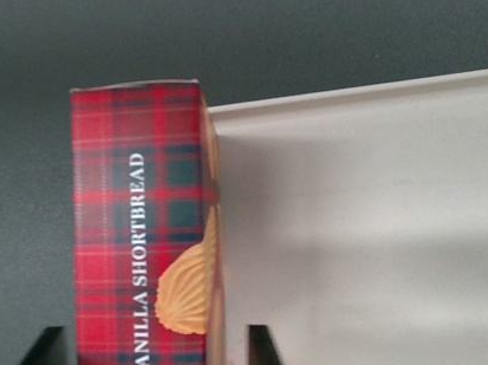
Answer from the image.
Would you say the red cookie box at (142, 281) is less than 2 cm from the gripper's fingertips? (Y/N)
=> N
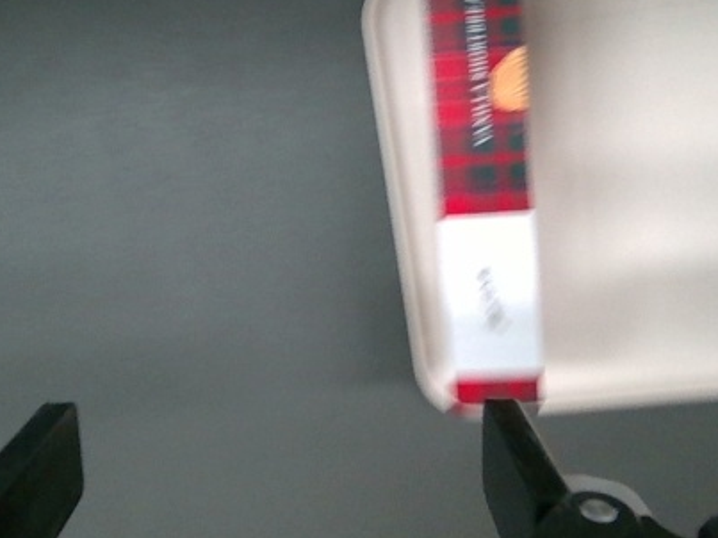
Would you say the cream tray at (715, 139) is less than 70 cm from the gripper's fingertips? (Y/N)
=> Y
